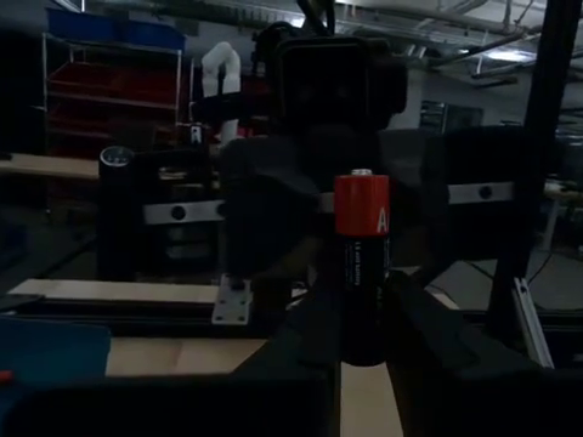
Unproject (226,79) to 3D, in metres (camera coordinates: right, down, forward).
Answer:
(-0.416, -0.905, 2.616)

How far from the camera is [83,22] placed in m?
3.731

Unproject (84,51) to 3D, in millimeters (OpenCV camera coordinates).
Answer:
(-1869, -1516, 3750)

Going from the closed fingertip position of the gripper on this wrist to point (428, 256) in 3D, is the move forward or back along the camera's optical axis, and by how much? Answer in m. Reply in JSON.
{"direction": "forward", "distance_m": 0.064}

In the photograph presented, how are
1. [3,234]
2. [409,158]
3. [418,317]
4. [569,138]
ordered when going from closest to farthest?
[418,317], [409,158], [3,234], [569,138]

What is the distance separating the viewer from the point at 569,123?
4.361 meters

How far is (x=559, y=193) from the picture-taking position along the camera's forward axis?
3.978 metres

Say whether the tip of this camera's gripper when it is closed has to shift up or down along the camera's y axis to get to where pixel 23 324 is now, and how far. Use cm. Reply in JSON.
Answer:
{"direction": "down", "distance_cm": 9.4}

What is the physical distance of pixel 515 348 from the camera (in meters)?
0.569

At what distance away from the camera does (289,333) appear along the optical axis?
70mm

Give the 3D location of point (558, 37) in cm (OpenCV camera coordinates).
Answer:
(36.7, -25.0, 50.7)

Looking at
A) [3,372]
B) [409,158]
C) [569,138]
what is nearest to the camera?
[409,158]

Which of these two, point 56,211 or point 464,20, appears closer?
point 56,211

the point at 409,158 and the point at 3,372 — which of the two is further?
the point at 3,372

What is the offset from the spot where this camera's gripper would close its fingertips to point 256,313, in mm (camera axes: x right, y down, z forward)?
(-70, 122, 482)

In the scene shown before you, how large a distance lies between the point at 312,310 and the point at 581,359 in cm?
73.0

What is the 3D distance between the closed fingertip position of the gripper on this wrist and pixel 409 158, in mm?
86

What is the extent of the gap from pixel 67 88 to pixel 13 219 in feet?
4.206

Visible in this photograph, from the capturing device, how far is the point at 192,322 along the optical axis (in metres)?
0.561

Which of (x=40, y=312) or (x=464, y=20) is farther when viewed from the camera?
(x=464, y=20)

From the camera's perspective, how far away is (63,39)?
12.288ft

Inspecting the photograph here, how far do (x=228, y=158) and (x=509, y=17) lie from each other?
5.665m

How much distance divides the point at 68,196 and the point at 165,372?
3.629m

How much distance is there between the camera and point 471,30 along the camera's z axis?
4812 mm

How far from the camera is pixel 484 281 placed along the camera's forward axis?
334.4 centimetres

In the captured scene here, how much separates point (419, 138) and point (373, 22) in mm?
5522

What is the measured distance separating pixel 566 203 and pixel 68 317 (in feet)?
15.412
